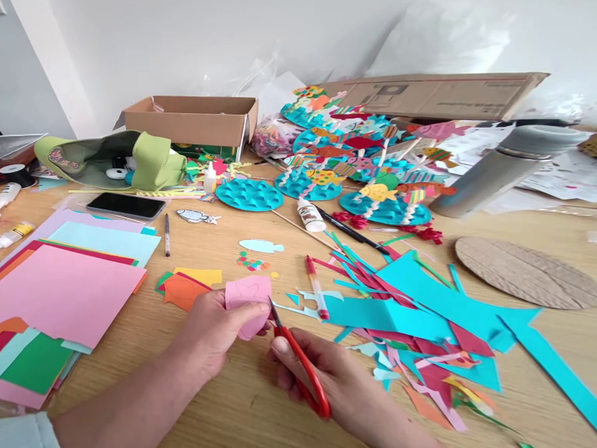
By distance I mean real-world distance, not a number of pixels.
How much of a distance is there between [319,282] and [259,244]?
0.372ft

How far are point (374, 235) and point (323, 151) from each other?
0.25 metres

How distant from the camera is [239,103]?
25.41 inches

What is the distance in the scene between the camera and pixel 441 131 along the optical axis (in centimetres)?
62.8

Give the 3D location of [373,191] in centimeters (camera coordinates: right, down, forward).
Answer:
(12.0, -8.0, 53.8)

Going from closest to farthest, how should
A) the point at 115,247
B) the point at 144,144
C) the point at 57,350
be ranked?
the point at 57,350, the point at 144,144, the point at 115,247

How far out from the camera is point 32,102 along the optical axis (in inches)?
25.12

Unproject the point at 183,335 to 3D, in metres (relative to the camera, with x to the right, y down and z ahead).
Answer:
(-0.104, 0.146, 0.222)

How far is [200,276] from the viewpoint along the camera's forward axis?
36.0cm

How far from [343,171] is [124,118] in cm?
55.0

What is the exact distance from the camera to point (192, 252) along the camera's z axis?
0.39 metres

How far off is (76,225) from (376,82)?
980mm

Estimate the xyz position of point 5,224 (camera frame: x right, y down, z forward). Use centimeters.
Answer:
(-57.9, 1.4, 30.2)

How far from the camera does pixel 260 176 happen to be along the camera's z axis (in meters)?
0.65

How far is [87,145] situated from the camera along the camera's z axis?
34.9 cm

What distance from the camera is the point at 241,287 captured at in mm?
292

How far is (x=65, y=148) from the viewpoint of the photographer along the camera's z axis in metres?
0.32

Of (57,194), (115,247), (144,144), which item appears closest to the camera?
(144,144)

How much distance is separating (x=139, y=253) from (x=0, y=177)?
0.57 m

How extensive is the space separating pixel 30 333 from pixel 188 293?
0.706ft

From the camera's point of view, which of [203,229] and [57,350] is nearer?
[57,350]

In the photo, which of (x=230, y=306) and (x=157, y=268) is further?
(x=157, y=268)

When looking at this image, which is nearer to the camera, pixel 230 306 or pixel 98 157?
pixel 230 306
